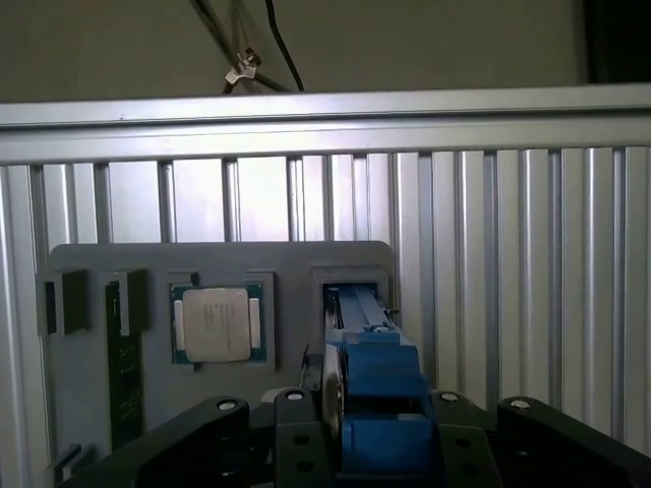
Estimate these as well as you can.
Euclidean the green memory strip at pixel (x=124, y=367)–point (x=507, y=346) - 22.9cm
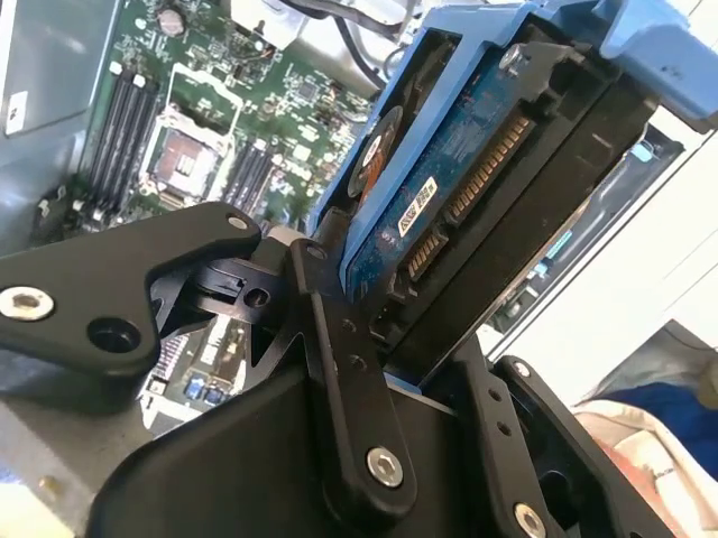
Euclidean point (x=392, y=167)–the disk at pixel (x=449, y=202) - 3.5cm
